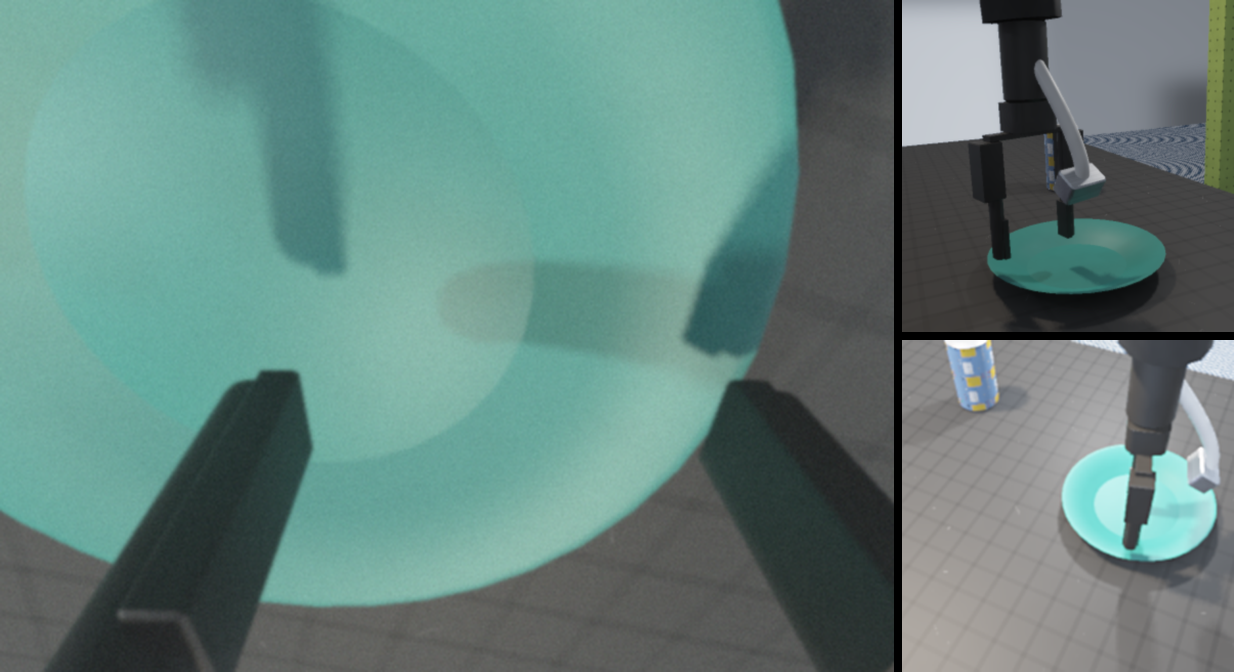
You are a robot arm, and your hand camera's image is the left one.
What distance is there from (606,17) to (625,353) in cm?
6.6

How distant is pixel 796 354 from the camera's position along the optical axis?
127mm

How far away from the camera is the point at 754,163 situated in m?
0.082

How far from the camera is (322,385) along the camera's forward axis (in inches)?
5.14

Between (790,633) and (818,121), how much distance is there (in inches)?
7.92

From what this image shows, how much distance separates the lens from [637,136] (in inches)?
3.43

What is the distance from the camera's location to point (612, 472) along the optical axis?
0.124 m

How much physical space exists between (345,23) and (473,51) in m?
0.023

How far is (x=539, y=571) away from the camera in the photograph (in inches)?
7.03

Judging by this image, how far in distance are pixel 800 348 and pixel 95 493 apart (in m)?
0.194

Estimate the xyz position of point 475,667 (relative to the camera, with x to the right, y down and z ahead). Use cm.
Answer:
(1.3, 14.7, 21.7)

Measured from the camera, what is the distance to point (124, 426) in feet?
0.443

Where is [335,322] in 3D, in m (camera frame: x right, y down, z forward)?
(-0.027, -0.003, 0.120)

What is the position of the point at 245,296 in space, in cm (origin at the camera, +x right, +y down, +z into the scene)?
(-4.8, -1.0, 11.7)

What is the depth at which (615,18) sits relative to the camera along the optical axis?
7.7cm

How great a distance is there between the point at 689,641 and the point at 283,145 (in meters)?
0.235

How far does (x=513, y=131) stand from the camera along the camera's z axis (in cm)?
9.5
